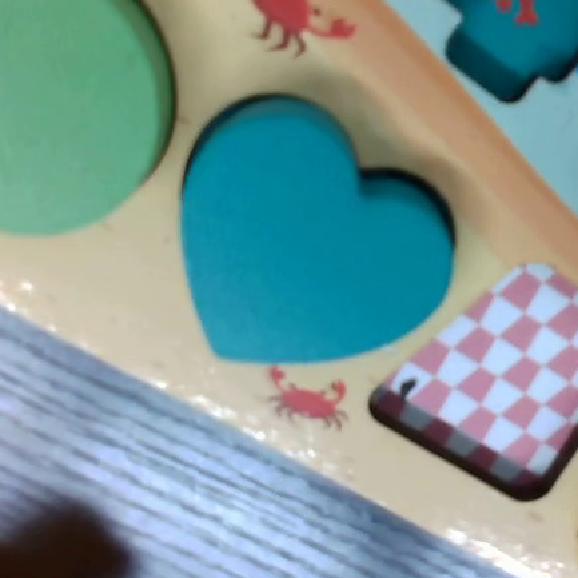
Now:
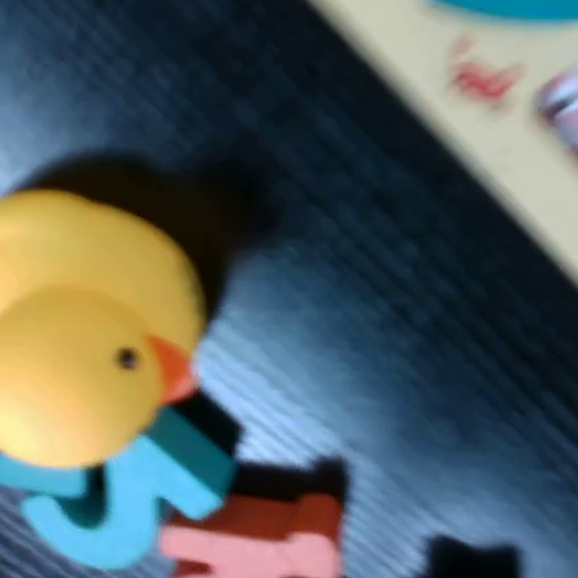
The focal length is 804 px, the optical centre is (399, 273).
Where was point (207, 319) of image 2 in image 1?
out of view
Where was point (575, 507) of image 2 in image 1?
out of view
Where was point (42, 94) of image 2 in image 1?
out of view
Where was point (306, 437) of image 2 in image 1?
out of view
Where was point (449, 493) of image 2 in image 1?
out of view
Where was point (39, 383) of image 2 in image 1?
out of view
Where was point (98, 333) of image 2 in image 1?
out of view
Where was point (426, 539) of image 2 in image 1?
out of view
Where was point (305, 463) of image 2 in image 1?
out of view
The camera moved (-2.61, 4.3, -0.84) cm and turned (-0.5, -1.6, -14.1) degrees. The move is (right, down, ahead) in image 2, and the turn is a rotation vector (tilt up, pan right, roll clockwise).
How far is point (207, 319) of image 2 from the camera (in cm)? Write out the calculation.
Match in image 1: out of view, so can't triangulate
Estimated depth ~ 14.8 cm
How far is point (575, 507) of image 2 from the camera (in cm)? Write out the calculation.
Match in image 1: out of view, so can't triangulate
Estimated depth ~ 16.1 cm
